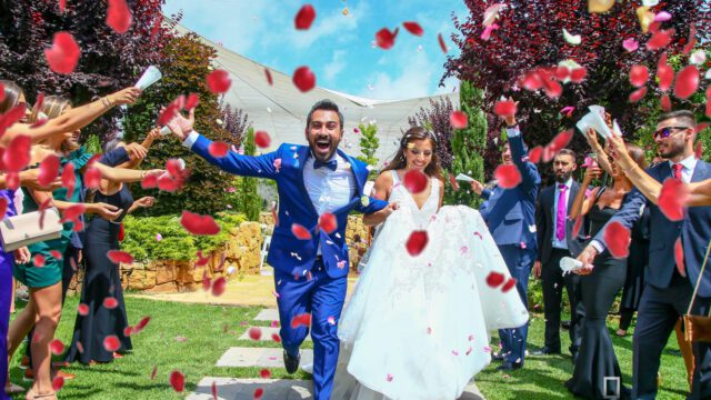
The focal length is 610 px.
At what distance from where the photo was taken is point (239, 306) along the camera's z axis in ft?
28.2

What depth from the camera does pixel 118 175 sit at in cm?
392

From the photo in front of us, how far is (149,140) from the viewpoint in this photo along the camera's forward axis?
14.4ft

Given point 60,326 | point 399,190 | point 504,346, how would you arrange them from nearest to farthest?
1. point 399,190
2. point 504,346
3. point 60,326

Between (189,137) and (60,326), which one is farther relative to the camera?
(60,326)

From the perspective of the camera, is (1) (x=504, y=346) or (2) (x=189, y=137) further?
(1) (x=504, y=346)

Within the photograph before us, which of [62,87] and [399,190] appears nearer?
[399,190]

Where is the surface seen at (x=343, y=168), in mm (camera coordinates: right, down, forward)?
(-79, -213, 4102)

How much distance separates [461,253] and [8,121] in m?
2.70

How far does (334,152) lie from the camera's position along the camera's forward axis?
4094mm

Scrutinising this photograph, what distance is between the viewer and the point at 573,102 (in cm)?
1007

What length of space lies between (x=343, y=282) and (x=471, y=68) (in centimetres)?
721

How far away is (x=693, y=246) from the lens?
3432 mm

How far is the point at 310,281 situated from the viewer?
400cm

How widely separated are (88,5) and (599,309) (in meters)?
9.13

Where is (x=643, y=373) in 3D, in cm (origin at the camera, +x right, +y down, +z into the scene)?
(173, 104, 365)

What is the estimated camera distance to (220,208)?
1222 cm

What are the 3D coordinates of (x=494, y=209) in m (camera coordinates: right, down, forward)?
(1.31, 0.09, 5.73)

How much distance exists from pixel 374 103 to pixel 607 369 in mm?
32901

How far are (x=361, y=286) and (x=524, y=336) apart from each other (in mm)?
2178

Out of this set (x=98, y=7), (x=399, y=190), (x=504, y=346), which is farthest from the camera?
(x=98, y=7)

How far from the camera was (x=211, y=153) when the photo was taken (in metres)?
3.75

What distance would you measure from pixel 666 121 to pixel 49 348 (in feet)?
13.0
